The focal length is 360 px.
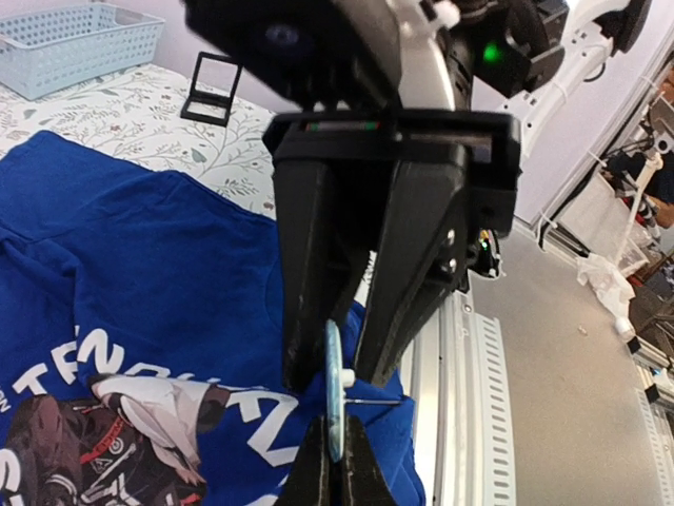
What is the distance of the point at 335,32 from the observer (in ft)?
0.217

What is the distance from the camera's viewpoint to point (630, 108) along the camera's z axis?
0.445 meters

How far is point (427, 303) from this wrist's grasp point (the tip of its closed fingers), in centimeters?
6.3

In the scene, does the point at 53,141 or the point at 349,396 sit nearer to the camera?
the point at 349,396

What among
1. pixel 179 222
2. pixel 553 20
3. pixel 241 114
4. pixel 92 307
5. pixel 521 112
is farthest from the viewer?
pixel 241 114

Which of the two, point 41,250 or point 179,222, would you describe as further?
point 179,222

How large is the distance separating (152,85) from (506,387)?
0.632 m

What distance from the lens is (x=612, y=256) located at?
58.2cm

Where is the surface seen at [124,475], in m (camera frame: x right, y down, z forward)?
(-0.116, 0.127, 0.149)

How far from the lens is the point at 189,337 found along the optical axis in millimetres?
233

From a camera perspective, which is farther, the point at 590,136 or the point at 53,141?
the point at 590,136

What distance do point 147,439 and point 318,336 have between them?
0.446 ft

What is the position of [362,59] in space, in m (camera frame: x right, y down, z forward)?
(0.007, -0.044, 0.076)

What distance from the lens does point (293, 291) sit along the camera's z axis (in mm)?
115

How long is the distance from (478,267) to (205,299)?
1.148 ft

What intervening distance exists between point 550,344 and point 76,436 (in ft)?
1.639

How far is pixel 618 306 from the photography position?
54.3cm

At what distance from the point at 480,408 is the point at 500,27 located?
0.981 feet

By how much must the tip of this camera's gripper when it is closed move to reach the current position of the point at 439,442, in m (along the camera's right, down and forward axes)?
(0.084, 0.102, 0.155)

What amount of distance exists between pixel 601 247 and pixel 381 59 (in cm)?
90.8

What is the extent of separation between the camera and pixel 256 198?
0.380 meters

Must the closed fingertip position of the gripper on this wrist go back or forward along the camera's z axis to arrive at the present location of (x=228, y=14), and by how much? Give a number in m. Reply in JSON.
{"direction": "back", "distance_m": 0.031}

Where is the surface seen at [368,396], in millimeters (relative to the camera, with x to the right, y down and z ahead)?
(10, 45, 102)

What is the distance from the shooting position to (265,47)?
0.075m

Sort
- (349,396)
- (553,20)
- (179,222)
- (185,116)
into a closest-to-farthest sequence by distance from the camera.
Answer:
1. (349,396)
2. (553,20)
3. (179,222)
4. (185,116)

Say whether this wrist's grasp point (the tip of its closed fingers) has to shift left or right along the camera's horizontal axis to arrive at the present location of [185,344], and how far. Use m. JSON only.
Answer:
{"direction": "left", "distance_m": 0.102}

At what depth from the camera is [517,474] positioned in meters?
0.245
